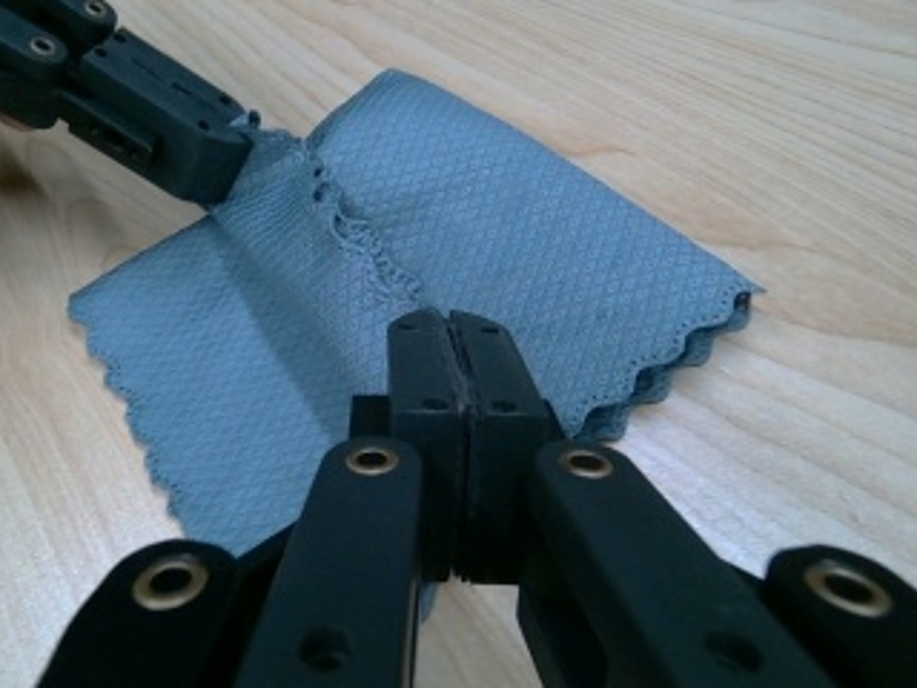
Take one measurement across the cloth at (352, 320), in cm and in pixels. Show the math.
Real span ≈ 12.1 cm
Edge pixels: (131, 419), (623, 200)
Span in the image = √((623 − 131)² + (419 − 200)²) = 539 px
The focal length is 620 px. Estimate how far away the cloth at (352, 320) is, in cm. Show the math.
Depth = focal length × real span ÷ span in the image = 620 × 12.1 ÷ 539 = 13.9 cm
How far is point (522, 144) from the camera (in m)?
0.152
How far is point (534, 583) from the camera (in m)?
0.076
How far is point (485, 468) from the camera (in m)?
0.077
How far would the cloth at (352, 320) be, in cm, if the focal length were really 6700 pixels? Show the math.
Depth = focal length × real span ÷ span in the image = 6700 × 12.1 ÷ 539 = 150.4 cm
